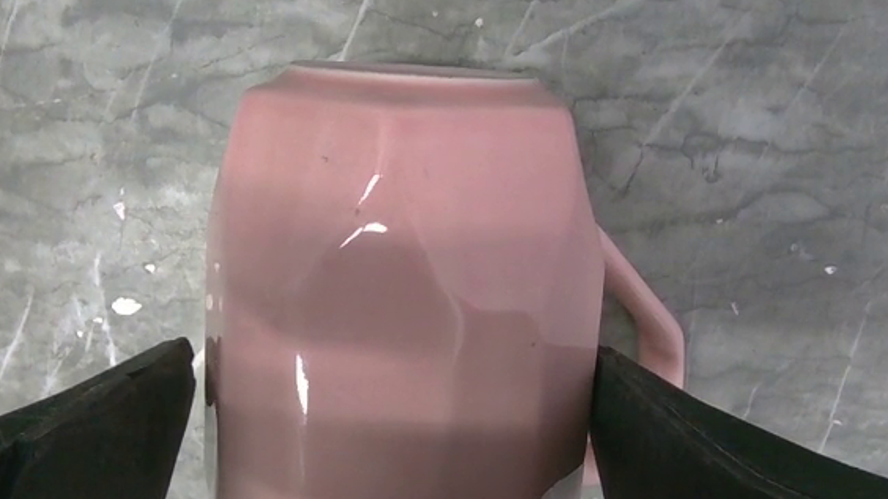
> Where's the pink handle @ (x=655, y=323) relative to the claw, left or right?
Right
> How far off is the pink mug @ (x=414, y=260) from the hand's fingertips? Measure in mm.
50 mm
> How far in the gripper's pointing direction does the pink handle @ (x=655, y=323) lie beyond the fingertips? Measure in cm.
2.4 cm
